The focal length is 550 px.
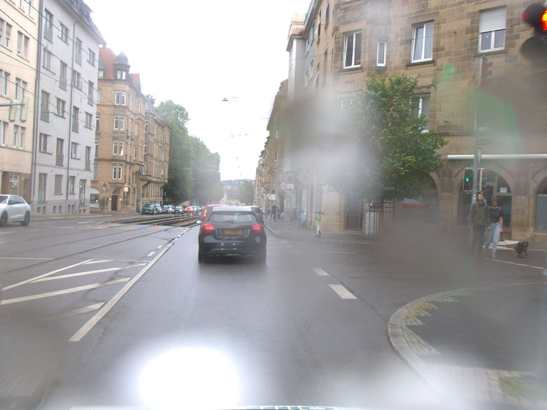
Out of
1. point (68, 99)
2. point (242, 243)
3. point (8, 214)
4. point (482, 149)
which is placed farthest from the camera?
point (68, 99)

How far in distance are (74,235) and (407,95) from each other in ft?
49.7

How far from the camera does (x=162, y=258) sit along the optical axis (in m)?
15.2

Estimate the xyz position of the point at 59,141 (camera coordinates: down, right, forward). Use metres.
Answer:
(-5.93, -20.79, 53.28)

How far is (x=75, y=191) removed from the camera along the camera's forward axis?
58608 mm

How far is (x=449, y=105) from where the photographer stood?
27099 mm

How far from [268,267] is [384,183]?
34.7 ft

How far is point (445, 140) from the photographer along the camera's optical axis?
23793mm

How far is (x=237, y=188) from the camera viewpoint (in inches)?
540

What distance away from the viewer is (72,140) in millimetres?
56681

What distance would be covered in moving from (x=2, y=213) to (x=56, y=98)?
1022 inches

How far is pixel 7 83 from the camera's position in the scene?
41788 mm

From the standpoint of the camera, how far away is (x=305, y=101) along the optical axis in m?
46.2

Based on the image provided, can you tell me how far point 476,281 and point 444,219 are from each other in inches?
682

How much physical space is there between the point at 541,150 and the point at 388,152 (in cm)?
686

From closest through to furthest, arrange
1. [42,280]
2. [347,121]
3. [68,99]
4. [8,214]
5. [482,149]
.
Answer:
[42,280] < [482,149] < [347,121] < [8,214] < [68,99]

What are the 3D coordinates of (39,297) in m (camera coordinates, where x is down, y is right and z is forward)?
(1.35, -3.59, 8.41)

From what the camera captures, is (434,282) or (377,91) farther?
(377,91)

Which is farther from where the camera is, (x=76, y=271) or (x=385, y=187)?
(x=385, y=187)

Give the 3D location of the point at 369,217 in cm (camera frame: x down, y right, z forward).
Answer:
(61, 514, 2983)

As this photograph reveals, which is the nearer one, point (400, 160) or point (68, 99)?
point (400, 160)

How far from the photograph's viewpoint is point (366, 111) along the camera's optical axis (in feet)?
75.5

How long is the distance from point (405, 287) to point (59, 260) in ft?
28.2
